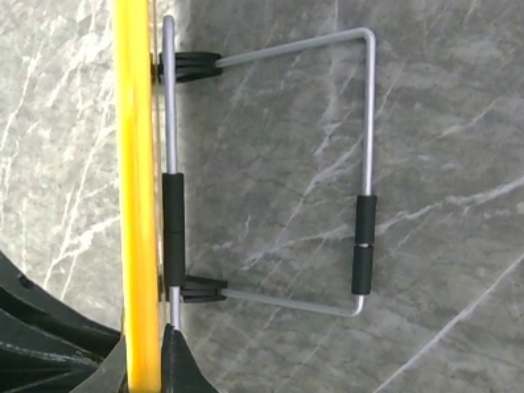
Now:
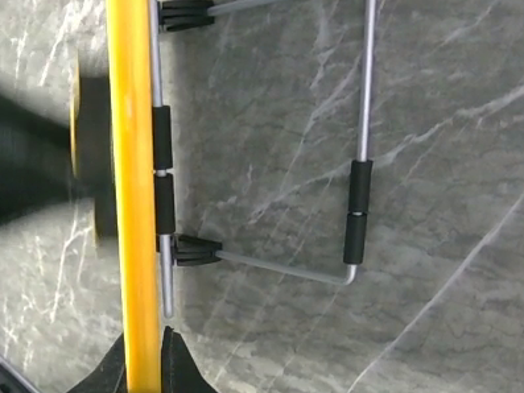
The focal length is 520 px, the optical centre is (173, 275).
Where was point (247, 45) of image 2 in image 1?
[259, 105]
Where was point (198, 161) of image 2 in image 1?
[199, 204]
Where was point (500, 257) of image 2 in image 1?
[473, 333]
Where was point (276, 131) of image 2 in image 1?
[278, 187]
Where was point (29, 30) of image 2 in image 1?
[43, 53]
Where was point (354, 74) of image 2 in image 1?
[357, 149]
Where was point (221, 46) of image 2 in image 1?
[233, 102]
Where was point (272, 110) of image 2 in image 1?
[276, 168]
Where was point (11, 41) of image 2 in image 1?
[22, 59]
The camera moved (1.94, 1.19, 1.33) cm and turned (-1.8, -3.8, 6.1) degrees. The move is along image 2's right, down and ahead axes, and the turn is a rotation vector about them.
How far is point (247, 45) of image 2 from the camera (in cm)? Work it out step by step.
Same point in image 1: (259, 105)
Lens distortion: small
Without the rotation = (259, 105) rotated by (1.8, 3.8, -6.1) degrees = (276, 74)
Disparity in x = 276 - 247 = 29 px
Pixels from centre = 276 - 173 = 103 px
Depth = (focal length * move right - pixels from centre * move ahead) / disparity = (520 * 1.94 - 103 * 1.33) / 29 = (1008.8 - 136.99) / 29 = 871.81 / 29 = 30.1 cm
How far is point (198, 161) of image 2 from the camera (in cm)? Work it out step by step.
Same point in image 1: (199, 204)
Lens distortion: small
Without the rotation = (199, 204) rotated by (1.8, 3.8, -6.1) degrees = (225, 183)
Disparity in x = 225 - 198 = 27 px
Pixels from centre = 225 - 173 = 52 px
Depth = (focal length * move right - pixels from centre * move ahead) / disparity = (520 * 1.94 - 52 * 1.33) / 27 = (1008.8 - 69.16) / 27 = 939.64 / 27 = 34.8 cm
